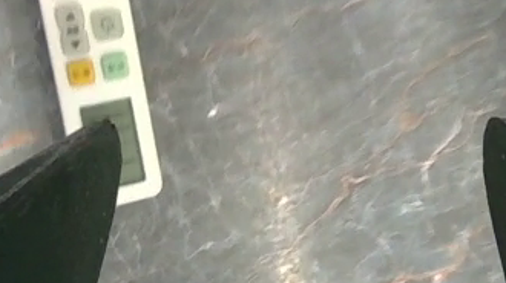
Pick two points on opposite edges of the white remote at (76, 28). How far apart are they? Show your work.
Real span ≈ 3.5 cm
Edges: (45, 34), (133, 18)
Apparent span = √((133 − 45)² + (34 − 18)²) = 89 px
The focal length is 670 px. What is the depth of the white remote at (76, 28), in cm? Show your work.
Distance = focal length × real span ÷ apparent span = 670 × 3.5 ÷ 89 = 26.3 cm
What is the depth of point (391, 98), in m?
0.35
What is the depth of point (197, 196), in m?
0.32
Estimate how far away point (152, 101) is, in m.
0.30
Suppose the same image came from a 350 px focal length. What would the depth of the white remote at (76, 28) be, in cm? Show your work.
Distance = focal length × real span ÷ apparent span = 350 × 3.5 ÷ 89 = 13.8 cm
